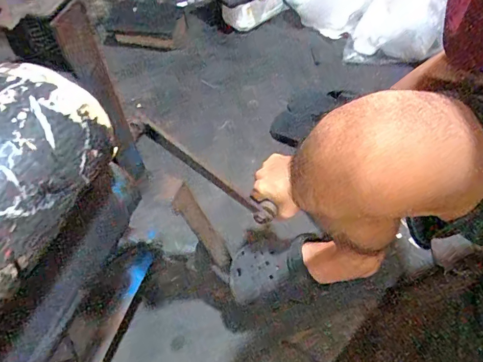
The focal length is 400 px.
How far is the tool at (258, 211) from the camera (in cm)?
58.5
